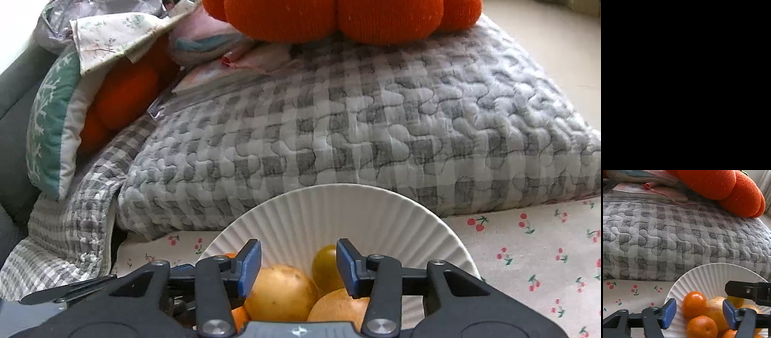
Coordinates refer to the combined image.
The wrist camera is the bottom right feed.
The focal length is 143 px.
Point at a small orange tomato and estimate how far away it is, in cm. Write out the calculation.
Pixel: (694, 304)
Opposite edges: (681, 308), (706, 300)
Span in the image = sqrt((706 - 681)^2 + (308 - 300)^2) = 26 px
Real span: about 3.3 cm
Distance from the camera = focal length * real span / span in the image = 143 * 3.3 / 26 = 18.1 cm
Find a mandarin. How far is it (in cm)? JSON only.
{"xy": [702, 328], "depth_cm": 14.8}
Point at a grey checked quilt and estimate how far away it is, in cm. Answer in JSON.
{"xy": [669, 237], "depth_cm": 22.1}
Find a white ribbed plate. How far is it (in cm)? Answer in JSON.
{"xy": [713, 272], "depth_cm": 23.0}
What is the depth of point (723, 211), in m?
0.341
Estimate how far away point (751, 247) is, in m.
0.280
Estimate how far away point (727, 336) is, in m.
0.166
